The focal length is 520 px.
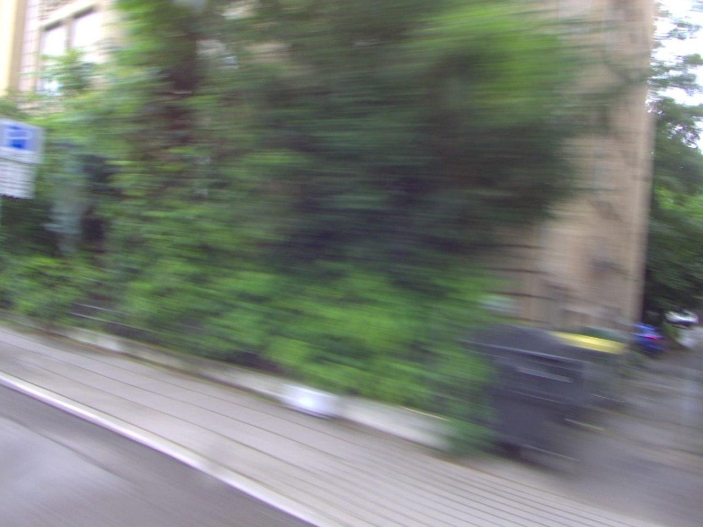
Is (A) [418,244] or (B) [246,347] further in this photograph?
(B) [246,347]

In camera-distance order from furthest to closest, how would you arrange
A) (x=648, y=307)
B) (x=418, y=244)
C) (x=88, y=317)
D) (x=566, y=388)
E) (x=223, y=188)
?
(x=648, y=307)
(x=88, y=317)
(x=223, y=188)
(x=418, y=244)
(x=566, y=388)

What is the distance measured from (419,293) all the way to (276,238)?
6.42 feet

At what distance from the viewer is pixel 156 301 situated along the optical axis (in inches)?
331

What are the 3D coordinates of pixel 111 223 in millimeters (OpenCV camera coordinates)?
(-4178, -663, 8908)

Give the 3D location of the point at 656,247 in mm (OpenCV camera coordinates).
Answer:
(18338, -878, 32944)

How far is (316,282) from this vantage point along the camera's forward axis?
22.1 ft

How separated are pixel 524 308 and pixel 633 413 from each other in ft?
11.3

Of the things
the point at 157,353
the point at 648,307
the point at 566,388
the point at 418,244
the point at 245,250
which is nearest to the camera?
the point at 566,388

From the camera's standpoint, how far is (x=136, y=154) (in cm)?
1057

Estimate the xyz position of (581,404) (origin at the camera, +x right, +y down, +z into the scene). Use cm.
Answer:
(338, 200, 780)

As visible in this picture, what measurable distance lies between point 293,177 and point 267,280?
141 cm

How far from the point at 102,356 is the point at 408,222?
588 centimetres

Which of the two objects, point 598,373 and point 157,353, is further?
point 157,353

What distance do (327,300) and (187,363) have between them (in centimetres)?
261

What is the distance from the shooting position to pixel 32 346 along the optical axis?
28.2 feet

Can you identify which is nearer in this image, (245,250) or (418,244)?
(418,244)

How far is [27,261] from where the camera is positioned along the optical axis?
437 inches

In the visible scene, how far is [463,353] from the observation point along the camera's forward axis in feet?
19.3

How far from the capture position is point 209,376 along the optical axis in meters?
7.57

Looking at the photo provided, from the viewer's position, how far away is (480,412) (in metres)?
5.60

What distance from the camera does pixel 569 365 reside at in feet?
17.7

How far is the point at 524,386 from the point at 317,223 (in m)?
3.00
